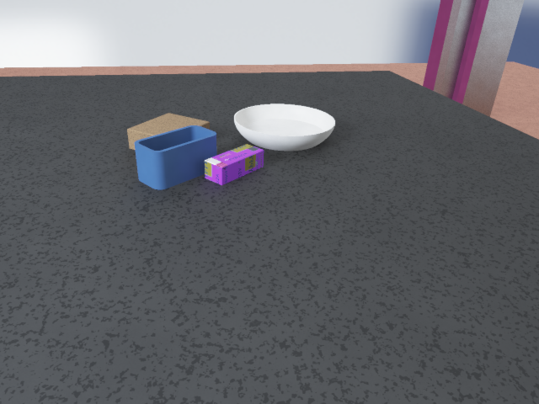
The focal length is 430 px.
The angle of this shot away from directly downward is 61 degrees.
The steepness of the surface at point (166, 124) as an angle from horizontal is 0 degrees.
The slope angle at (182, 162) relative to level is 90 degrees.
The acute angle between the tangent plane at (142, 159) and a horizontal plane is 90 degrees.
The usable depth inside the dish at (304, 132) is 18 mm.
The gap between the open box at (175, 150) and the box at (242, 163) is 7 mm.
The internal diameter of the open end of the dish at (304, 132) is 120 mm.
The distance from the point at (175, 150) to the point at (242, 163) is 66 mm.
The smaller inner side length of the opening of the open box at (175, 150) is 31 mm.
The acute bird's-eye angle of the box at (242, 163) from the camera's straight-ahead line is 38 degrees.
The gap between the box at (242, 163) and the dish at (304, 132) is 28 mm.
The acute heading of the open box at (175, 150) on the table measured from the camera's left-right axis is 48 degrees.
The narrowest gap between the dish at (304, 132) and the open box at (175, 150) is 58 mm.
